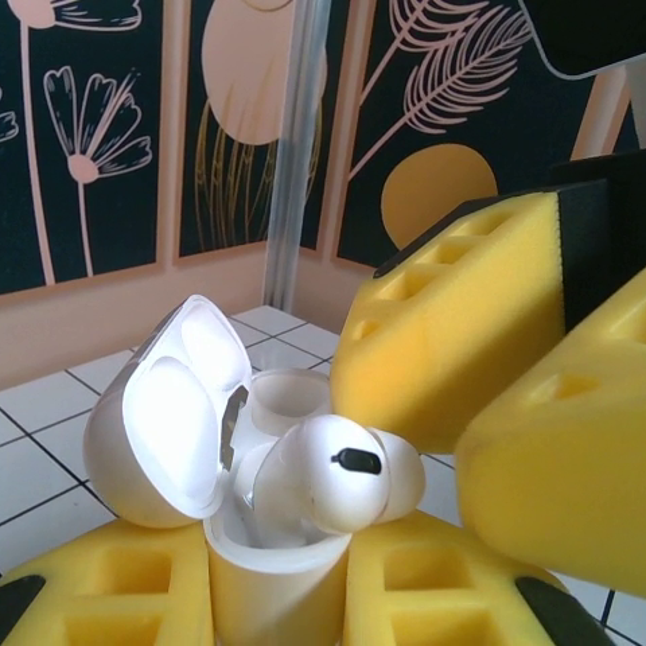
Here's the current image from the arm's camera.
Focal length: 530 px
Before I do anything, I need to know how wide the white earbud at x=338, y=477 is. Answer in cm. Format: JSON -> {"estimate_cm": 1.7}
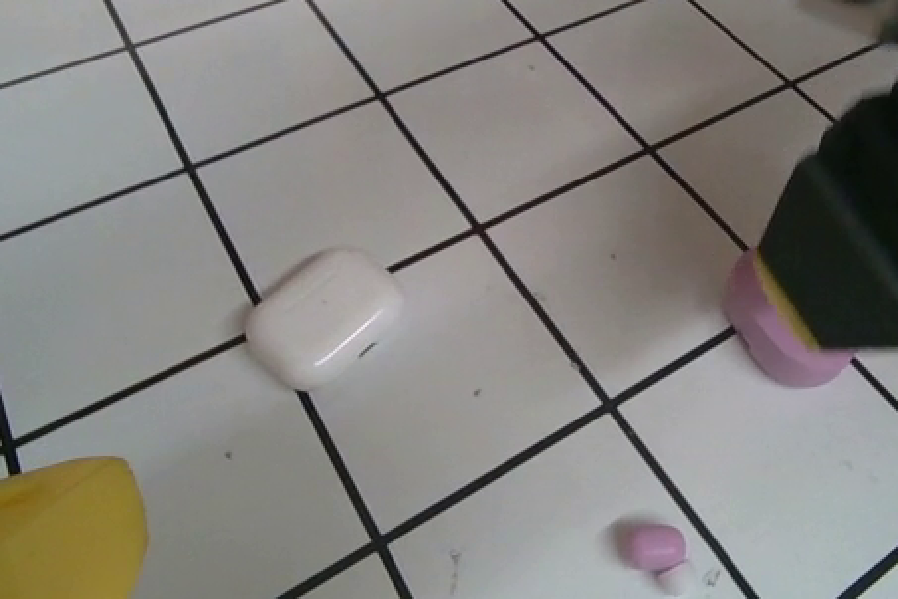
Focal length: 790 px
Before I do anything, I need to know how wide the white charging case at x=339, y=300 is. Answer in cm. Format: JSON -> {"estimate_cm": 5.7}
